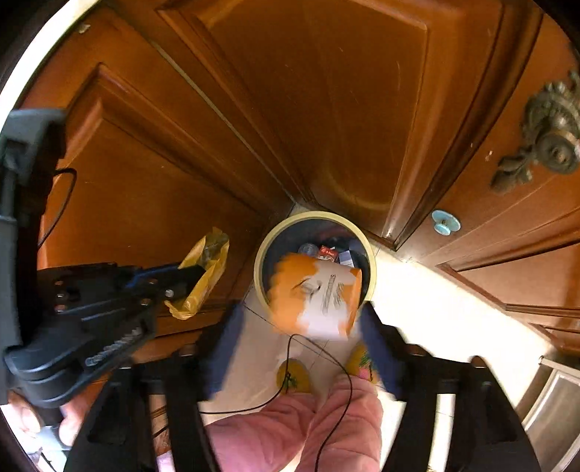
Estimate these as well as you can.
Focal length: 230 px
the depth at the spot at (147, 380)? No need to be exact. Approximately 6 centimetres.
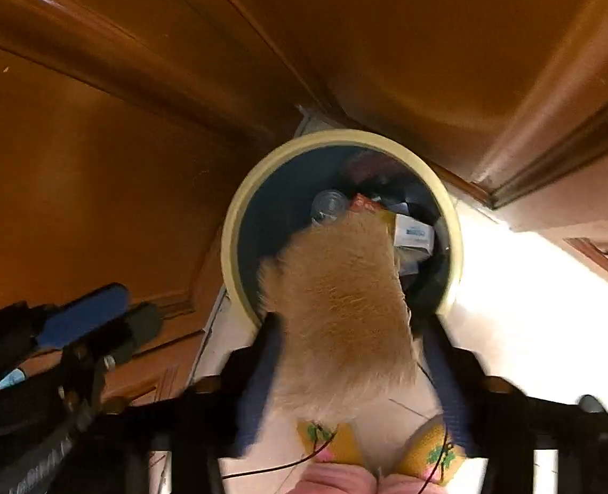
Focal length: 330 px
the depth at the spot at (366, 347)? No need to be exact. Approximately 13 centimetres.
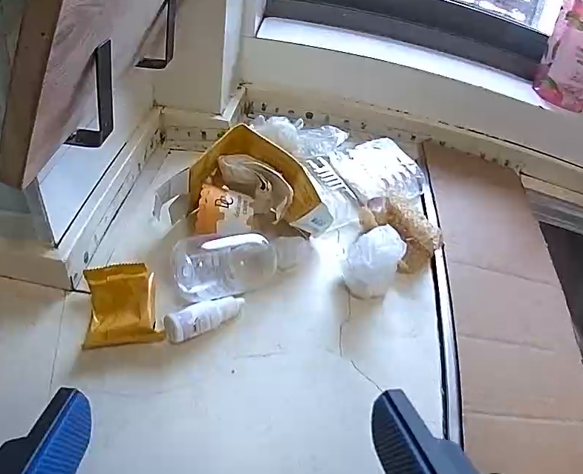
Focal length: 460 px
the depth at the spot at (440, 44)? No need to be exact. Approximately 74 centimetres.
